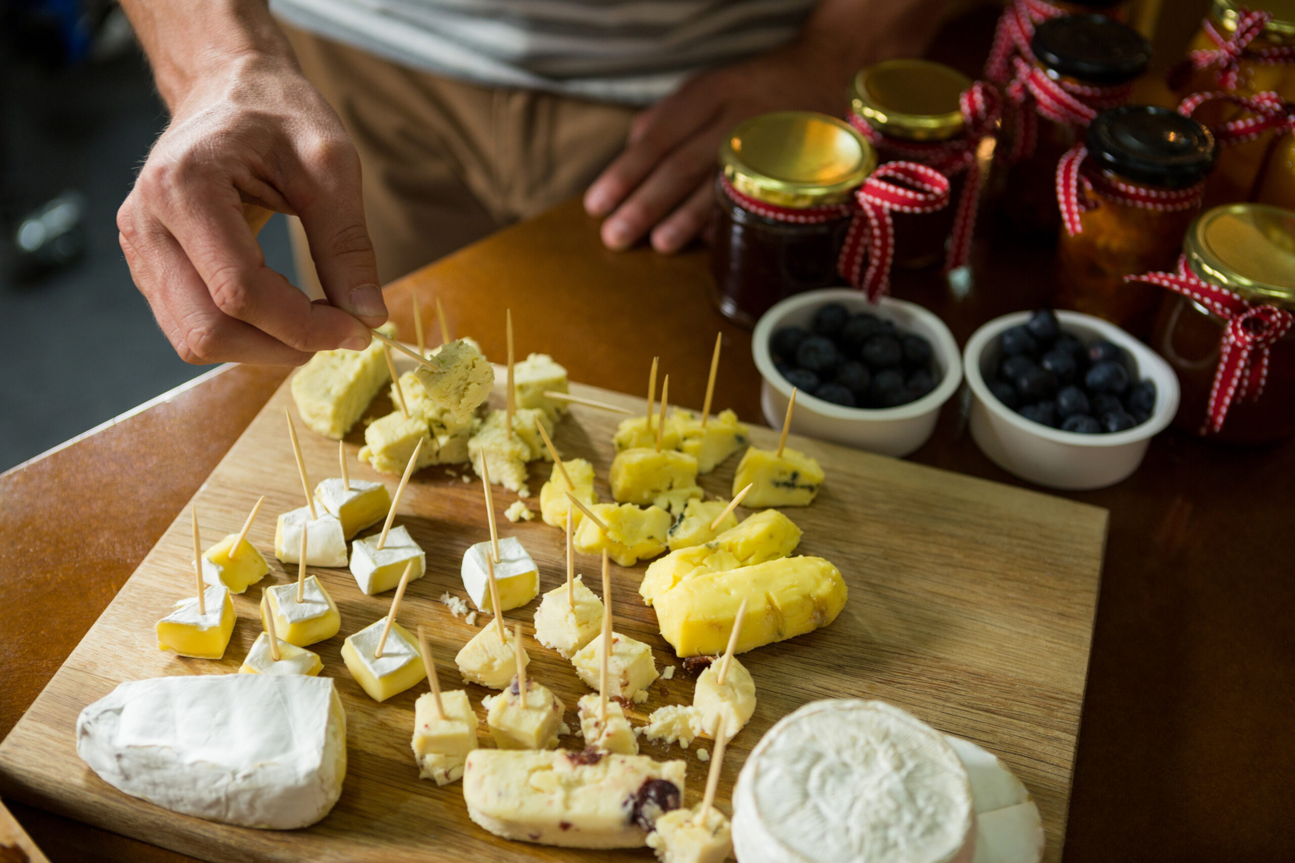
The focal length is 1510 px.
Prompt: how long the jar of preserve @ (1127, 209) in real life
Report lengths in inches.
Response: About 3.7 inches.

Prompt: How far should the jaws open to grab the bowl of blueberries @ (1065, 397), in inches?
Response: About 3.6 inches.

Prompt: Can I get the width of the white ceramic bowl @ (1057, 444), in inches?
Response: About 3.4 inches.

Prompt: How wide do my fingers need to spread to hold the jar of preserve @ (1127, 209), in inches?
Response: About 2.3 inches.

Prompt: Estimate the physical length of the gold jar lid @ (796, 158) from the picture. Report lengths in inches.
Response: About 2.8 inches.

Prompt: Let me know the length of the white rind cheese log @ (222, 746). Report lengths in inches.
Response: About 3.7 inches.

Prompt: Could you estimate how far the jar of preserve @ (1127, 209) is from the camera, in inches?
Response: About 25.9 inches.

